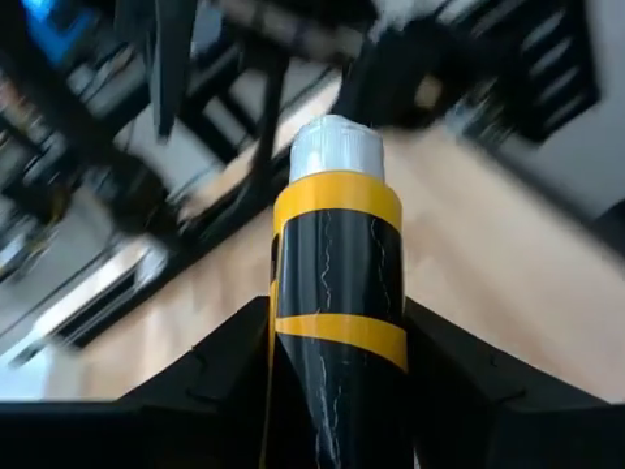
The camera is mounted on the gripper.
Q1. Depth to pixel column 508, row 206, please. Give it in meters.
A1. 0.361 m

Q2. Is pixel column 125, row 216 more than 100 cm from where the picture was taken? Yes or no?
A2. No

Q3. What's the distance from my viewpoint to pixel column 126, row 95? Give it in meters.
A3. 0.904 m

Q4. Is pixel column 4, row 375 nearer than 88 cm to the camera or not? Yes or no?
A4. Yes

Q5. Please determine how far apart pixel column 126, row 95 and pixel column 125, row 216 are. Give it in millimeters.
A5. 500 mm

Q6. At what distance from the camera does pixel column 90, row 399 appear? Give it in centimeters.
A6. 53.0 cm

